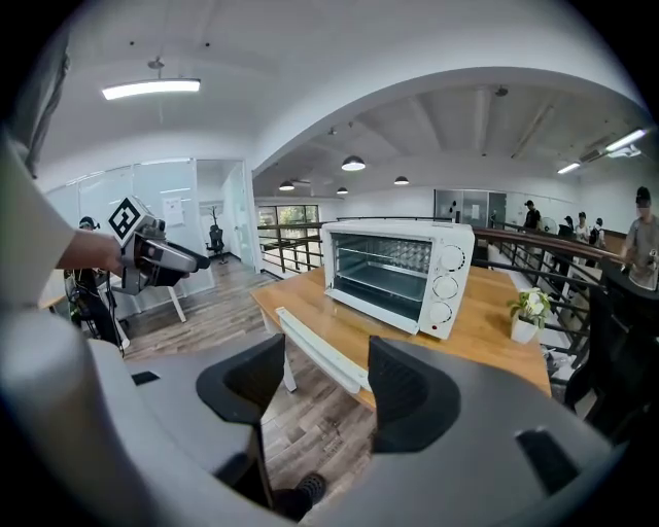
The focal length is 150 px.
### How far is the spot at x=244, y=259 from me, looking through this camera, in cm? Leave out the unit.
372

### Roughly how far is the spot at x=235, y=300 from the spot at x=245, y=216 in the actual scene, in cm? Leave out the unit.
184

### From the camera, how far is the spot at x=449, y=245, in cm? Leave out the unit.
26

### Is the spot at x=292, y=146 out past 400 centimetres from the camera? True or false?
false

